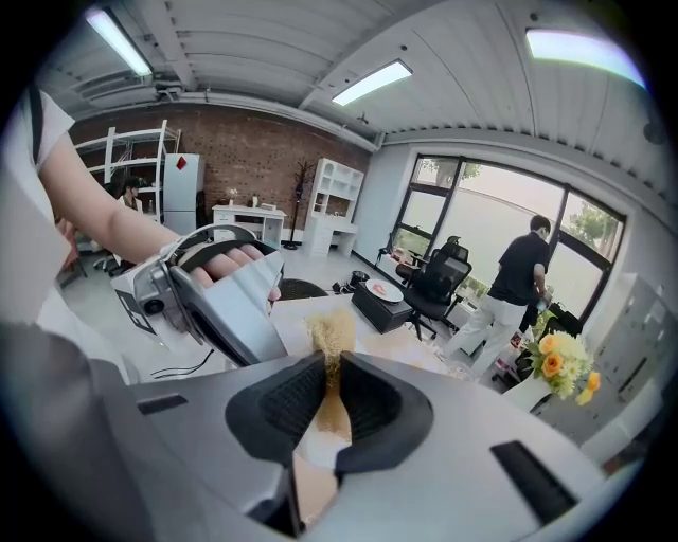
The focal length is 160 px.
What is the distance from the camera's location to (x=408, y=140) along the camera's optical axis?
2299 mm

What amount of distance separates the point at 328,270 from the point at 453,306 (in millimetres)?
2031

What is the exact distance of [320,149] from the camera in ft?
9.068

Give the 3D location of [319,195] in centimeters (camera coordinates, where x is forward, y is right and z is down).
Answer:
(321.9, -33.2, -170.5)

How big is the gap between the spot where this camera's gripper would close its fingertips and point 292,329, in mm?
395

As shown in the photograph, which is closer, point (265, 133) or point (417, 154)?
point (265, 133)

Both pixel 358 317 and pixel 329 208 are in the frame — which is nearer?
pixel 358 317

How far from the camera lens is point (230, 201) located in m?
2.325

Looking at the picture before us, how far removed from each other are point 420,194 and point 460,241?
3.963ft

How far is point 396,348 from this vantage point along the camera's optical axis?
0.482 m

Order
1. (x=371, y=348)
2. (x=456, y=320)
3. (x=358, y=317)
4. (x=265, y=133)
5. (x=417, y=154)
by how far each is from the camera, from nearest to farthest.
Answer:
(x=371, y=348) < (x=358, y=317) < (x=456, y=320) < (x=265, y=133) < (x=417, y=154)

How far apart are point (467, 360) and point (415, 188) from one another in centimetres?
298.3

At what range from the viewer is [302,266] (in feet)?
9.135

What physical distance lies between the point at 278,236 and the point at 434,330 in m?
3.003

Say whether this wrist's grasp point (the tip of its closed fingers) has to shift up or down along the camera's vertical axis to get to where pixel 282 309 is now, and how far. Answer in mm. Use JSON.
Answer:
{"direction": "down", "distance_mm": 69}

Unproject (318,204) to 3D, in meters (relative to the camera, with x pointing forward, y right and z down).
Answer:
(3.297, -0.359, -1.515)

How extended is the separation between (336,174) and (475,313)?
11.440 ft

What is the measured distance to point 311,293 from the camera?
95.1 centimetres

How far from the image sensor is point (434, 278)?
181.6cm

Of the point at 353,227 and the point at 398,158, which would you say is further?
the point at 353,227

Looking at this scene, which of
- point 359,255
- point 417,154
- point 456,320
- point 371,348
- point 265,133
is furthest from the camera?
point 359,255

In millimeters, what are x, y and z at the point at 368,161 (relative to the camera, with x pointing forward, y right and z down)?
(3309, 796, -2705)

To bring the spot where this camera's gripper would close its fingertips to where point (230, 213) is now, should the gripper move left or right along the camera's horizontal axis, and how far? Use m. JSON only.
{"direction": "left", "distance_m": 1.694}

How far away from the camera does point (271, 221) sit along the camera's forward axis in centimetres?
283.7

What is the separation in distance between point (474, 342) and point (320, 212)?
355.3 cm

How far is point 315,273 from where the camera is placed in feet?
8.746

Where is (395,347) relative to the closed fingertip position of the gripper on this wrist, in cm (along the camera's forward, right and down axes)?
(37.8, 20.9, 19.1)
